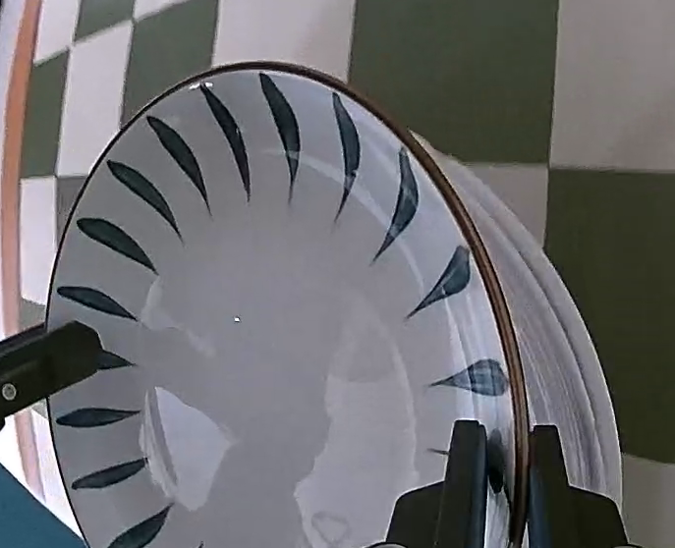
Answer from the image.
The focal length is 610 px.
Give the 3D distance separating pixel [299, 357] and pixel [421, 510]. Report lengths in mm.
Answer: I'd say 86 mm.
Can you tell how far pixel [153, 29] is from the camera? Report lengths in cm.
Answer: Somewhere near 28.3 cm.
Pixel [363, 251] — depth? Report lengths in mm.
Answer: Approximately 155 mm.
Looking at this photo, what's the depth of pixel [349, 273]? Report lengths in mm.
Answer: Depth: 159 mm.
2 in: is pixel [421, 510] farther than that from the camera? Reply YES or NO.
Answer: YES
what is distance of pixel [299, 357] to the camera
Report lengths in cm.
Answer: Roughly 17.3 cm.
